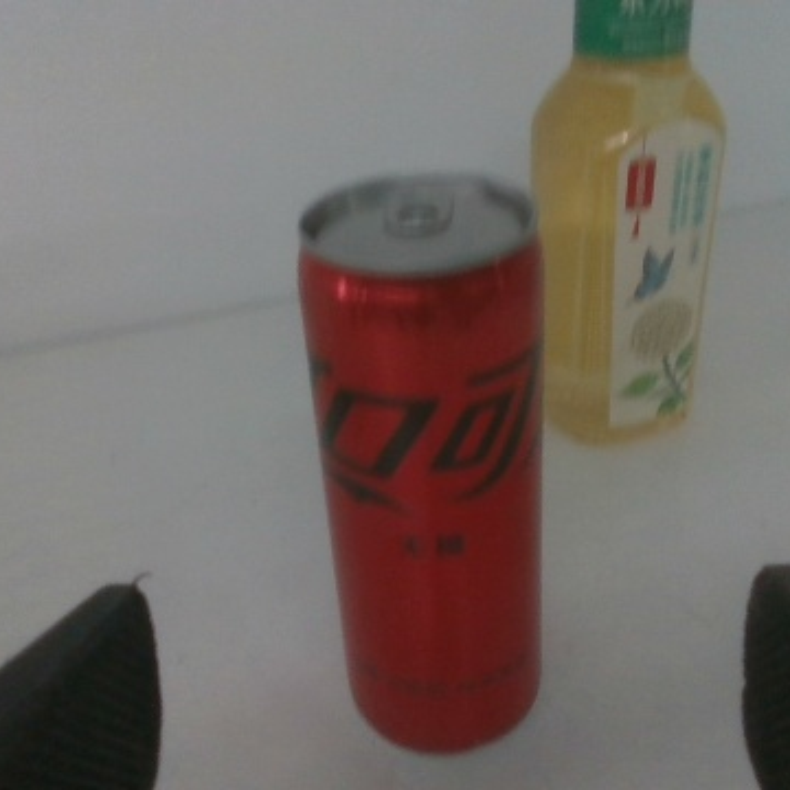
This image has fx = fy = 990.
[INFO] the yellow tea bottle at column 626, row 220 separation from fingertips: 257 mm
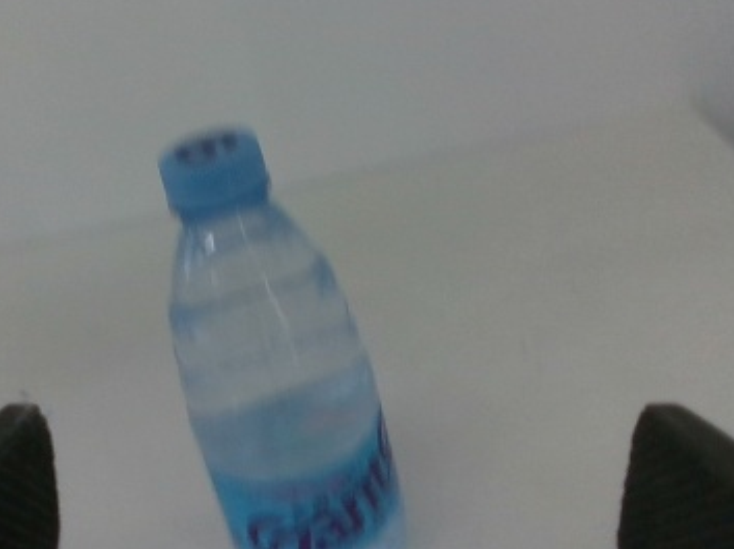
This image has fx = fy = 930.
[INFO] the bottle separation from fingertips: 174 mm
